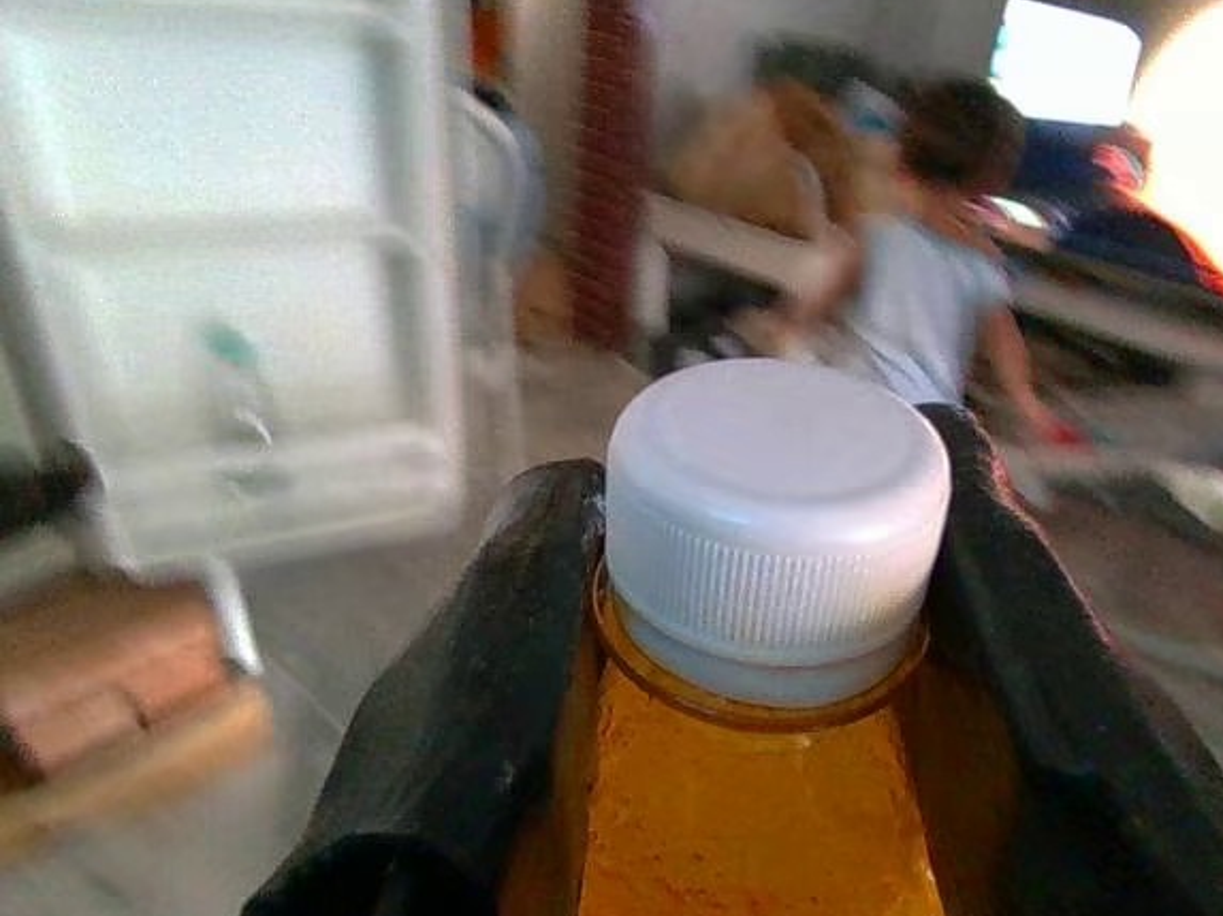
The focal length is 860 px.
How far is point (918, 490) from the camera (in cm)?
6.7
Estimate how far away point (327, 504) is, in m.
0.93
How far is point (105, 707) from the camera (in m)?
0.91
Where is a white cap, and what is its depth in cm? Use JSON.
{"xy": [780, 490], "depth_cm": 6.5}
